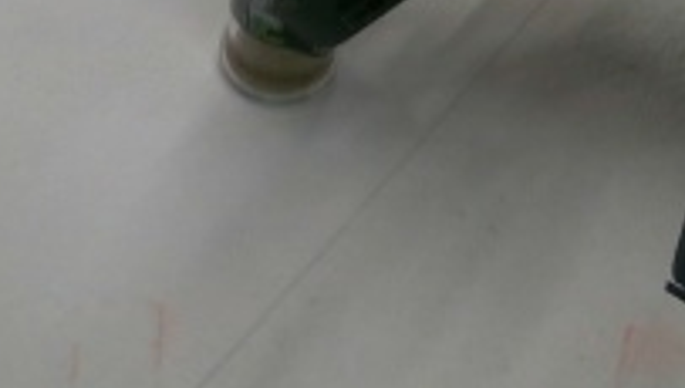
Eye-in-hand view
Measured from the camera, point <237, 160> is 9.3 inches away.
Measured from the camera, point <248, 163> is 9.3 inches away.
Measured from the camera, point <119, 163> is 8.9 inches away.
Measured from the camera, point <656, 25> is 12.3 inches away.
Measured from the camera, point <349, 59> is 10.7 inches away.
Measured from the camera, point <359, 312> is 8.5 inches away.
